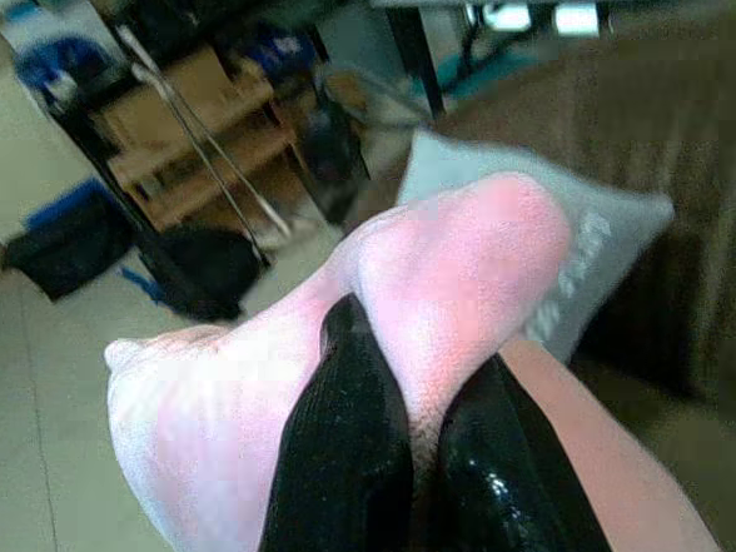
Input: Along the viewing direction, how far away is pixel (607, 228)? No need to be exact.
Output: 0.47 metres
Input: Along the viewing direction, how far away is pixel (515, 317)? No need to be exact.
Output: 0.07 metres
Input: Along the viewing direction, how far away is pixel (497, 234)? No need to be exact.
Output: 0.07 metres
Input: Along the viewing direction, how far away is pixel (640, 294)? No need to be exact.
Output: 0.57 metres
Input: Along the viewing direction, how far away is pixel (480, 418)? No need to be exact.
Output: 0.06 metres
